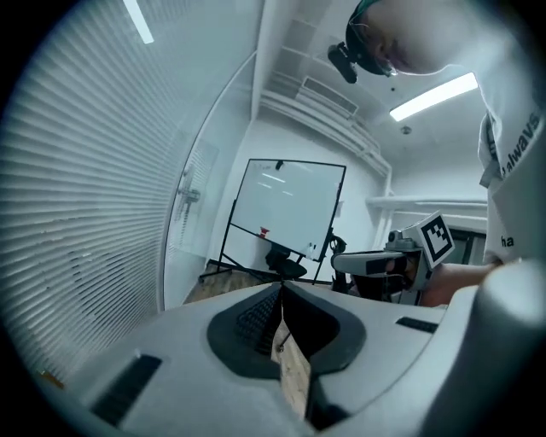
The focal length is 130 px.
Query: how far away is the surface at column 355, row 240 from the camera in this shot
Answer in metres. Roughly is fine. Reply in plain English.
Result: I'd estimate 2.6 m.
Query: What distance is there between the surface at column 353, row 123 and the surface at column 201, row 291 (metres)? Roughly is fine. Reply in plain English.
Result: 3.4 m or so.
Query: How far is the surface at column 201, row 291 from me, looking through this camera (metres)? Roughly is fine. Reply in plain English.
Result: Around 1.3 m.
